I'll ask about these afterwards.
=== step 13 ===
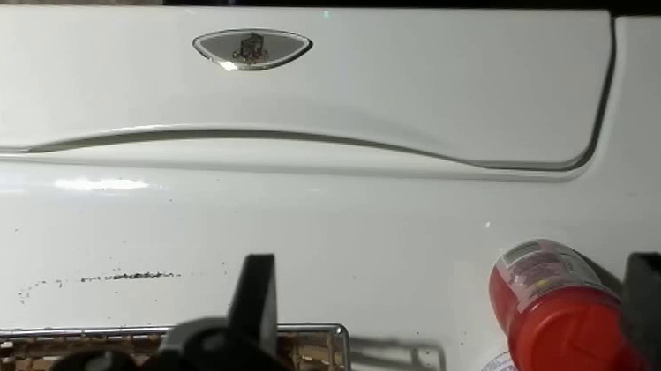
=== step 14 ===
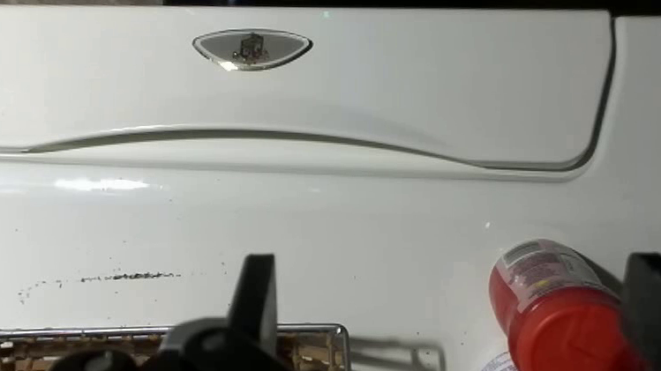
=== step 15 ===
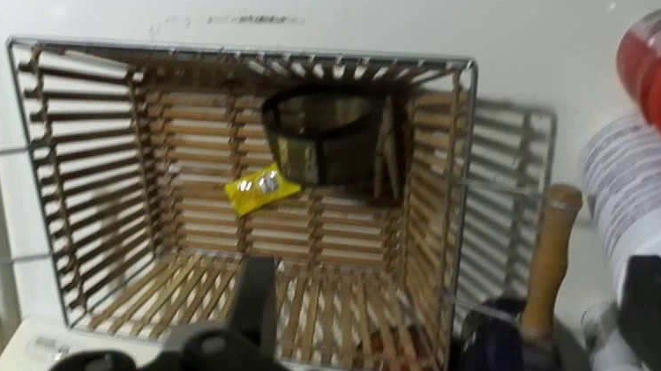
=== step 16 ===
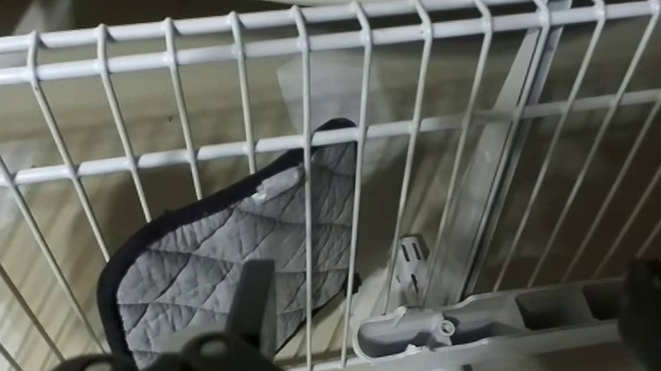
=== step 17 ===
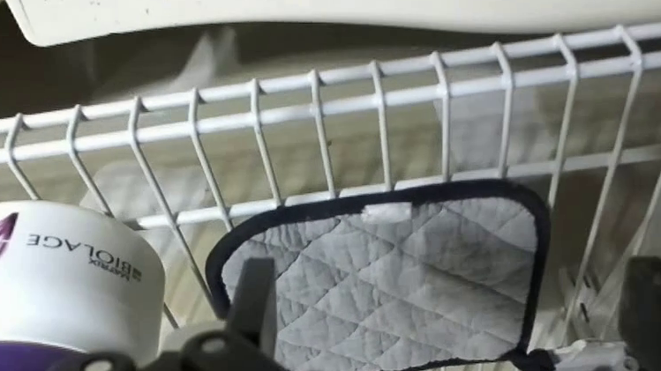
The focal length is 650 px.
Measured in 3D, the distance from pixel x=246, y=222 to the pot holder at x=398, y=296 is 0.090 metres.
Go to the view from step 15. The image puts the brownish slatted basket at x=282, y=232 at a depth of 0.591 metres.
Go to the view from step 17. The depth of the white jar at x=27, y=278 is 0.248 metres.
